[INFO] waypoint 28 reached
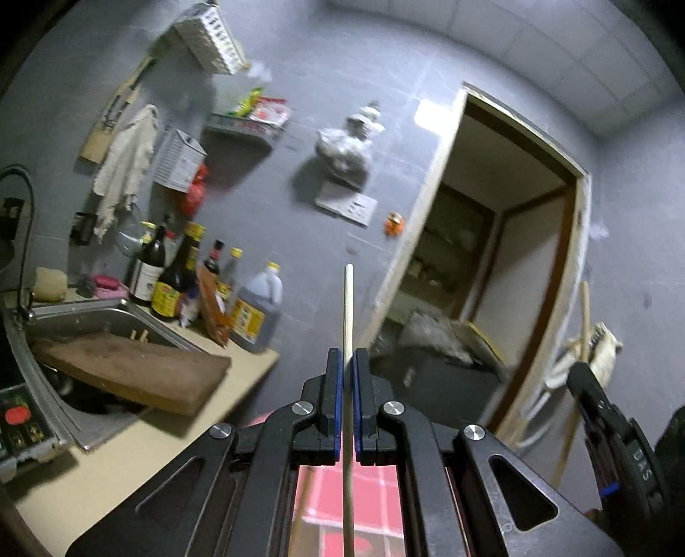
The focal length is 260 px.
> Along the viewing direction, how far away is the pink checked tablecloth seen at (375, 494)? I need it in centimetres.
31.4 cm
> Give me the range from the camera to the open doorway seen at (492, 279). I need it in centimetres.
178.3 cm
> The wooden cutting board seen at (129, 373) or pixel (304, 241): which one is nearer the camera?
the wooden cutting board seen at (129, 373)
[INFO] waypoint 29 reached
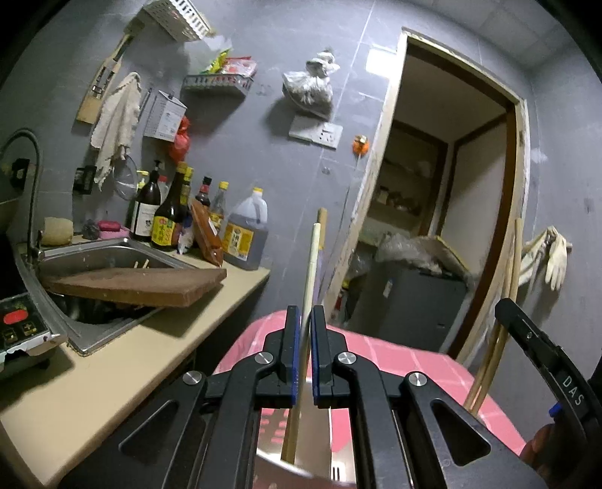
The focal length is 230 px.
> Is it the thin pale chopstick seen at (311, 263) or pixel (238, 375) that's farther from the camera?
the thin pale chopstick seen at (311, 263)
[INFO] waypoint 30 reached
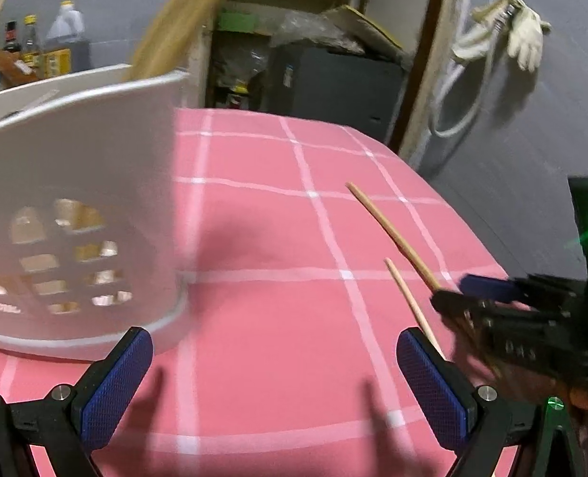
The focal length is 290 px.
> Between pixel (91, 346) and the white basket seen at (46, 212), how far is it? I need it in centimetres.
7.7 cm
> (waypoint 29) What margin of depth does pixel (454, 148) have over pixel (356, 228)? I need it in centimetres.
88.7 cm
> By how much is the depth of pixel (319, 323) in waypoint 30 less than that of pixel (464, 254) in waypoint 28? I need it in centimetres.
189.9 cm
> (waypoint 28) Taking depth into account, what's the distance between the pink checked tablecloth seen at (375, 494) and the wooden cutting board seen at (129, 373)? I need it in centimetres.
41.8 cm
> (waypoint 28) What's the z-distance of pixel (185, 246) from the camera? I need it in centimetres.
59.4 cm
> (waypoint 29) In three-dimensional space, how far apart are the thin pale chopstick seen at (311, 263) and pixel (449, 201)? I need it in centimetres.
204.4 cm
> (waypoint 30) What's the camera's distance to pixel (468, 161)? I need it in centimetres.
80.6 cm
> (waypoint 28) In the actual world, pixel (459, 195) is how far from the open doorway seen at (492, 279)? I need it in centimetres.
80.5 cm
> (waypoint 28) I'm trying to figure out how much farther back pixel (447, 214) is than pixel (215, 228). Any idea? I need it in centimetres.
129.8 cm
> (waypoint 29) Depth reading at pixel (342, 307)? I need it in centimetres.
178.8 cm
